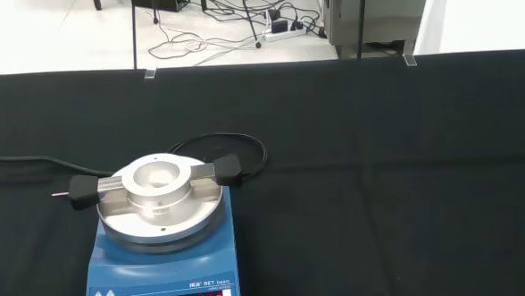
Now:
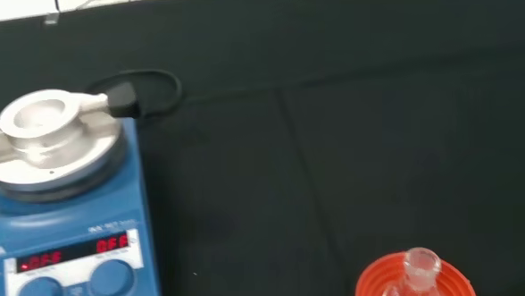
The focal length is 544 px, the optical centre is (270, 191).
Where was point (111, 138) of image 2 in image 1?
[214, 203]
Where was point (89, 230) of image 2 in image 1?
[190, 285]
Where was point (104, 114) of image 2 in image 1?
[211, 180]
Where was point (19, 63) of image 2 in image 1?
[120, 114]
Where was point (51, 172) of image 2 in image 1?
[163, 229]
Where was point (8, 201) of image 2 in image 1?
[119, 249]
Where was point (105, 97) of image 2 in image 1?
[213, 165]
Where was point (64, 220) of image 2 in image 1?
[167, 273]
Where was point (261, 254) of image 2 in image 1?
out of view
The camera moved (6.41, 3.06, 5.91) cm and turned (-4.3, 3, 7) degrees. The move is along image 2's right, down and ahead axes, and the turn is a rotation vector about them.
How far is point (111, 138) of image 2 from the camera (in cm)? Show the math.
Match in image 1: (214, 203)
Lens distortion: small
Corrected for the turn = (214, 203) rotated by (4.3, -3, -7) degrees = (184, 171)
Shift in x = 184 - 111 = 73 px
Pixels from centre = 184 - 270 = -86 px
Depth = (focal length * move right - pixels from centre * move ahead) / shift = (544 * 6.41 - (-86) * 5.91) / 73 = (3487.04 - (-508.26)) / 73 = 3995.3 / 73 = 54.7 cm
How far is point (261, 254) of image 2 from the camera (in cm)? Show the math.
Match in image 1: out of view, so can't triangulate
Estimated depth ≈ 54.5 cm
